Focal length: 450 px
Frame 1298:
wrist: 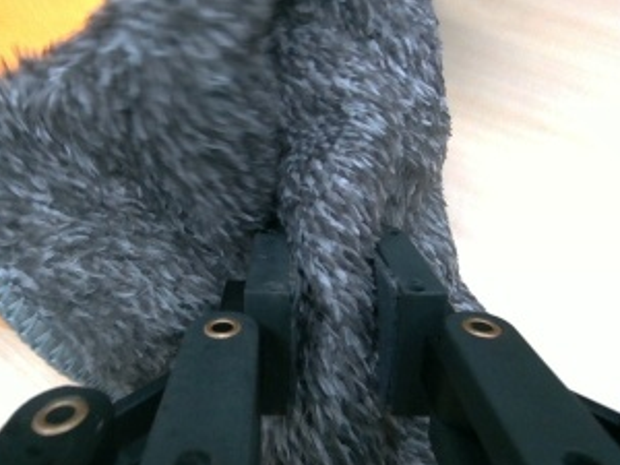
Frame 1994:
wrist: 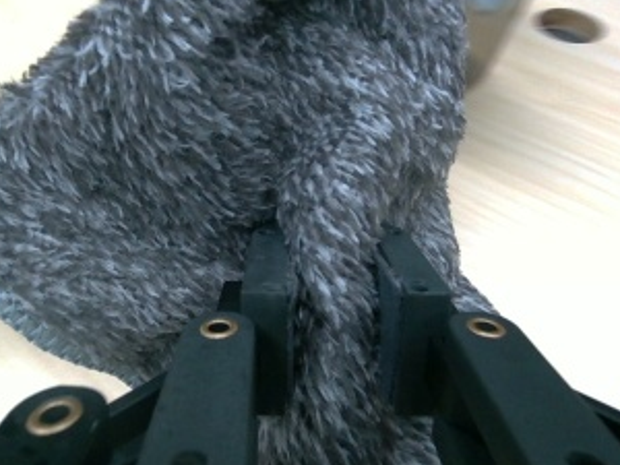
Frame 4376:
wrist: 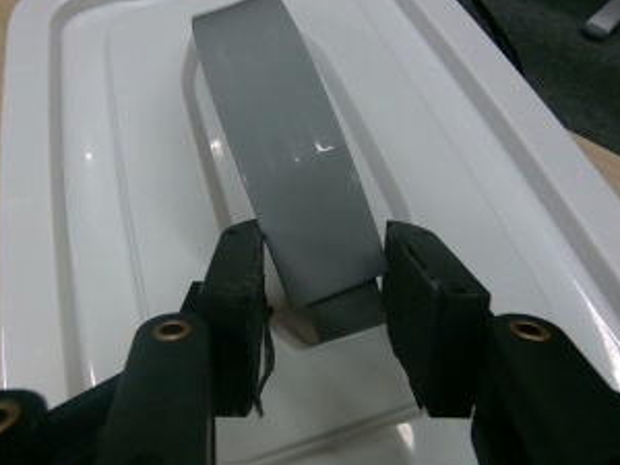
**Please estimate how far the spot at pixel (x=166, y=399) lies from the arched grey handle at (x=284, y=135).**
0.071m

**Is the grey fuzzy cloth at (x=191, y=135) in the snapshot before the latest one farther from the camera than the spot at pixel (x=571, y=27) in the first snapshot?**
no

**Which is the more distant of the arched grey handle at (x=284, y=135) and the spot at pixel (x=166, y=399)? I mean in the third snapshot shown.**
the arched grey handle at (x=284, y=135)

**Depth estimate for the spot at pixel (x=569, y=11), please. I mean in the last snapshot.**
1.441m

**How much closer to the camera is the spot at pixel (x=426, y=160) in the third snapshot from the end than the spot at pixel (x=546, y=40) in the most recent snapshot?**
1.262m

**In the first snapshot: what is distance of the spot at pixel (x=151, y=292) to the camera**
0.089m

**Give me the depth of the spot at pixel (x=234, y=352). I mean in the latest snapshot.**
0.078m

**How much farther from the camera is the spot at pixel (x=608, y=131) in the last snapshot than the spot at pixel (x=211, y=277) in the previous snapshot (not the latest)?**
1.103m

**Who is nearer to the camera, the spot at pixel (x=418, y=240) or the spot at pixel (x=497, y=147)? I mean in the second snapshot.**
the spot at pixel (x=418, y=240)

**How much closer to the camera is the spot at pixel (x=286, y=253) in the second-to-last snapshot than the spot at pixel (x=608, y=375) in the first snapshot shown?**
0.076m

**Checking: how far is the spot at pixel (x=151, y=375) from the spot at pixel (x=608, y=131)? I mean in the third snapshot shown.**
1.420m

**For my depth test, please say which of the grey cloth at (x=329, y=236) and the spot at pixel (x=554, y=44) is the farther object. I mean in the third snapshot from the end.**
the spot at pixel (x=554, y=44)

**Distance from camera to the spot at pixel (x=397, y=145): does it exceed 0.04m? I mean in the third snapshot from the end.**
yes

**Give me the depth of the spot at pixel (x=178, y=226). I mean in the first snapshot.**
0.093m

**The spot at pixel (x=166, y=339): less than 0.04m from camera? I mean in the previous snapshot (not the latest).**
no

